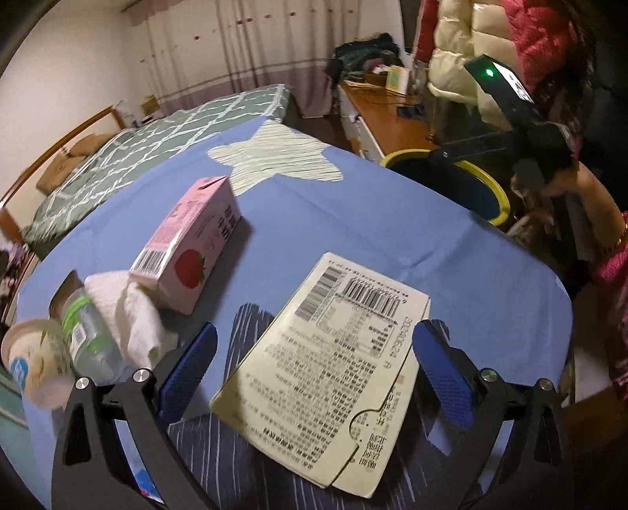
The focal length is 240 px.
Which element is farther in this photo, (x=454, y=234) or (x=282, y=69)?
(x=282, y=69)

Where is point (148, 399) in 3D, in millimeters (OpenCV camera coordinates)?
(-53, 46, 55)

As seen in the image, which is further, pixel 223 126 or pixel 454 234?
pixel 223 126

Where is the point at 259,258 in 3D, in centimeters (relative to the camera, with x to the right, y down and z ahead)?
(-4.4, 0.0, 20.1)

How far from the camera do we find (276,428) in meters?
0.090

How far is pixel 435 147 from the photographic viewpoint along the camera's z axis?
0.688m

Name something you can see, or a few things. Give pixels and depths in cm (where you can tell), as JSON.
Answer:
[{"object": "flat cream carton", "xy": [330, 369], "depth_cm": 10.8}, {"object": "round white cup", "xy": [35, 365]}, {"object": "blue star-patterned tablecloth", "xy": [353, 220], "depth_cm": 22.1}, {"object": "green label", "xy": [86, 341]}, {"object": "pink strawberry milk box", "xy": [188, 247], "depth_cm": 16.4}, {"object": "crumpled white tissue", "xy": [134, 314], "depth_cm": 13.0}]

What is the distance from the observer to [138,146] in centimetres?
125.7

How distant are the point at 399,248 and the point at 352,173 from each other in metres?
0.128

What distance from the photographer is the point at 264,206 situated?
24.7 cm

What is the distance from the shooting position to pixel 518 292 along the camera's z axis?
0.148 metres

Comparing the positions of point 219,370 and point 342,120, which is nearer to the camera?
point 219,370

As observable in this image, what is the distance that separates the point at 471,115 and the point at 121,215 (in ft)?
2.461

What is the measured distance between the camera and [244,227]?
0.751ft

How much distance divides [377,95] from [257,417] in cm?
165.8

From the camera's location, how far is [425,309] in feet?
0.402

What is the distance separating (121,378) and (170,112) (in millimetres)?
3494

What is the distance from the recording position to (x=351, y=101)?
1.192m
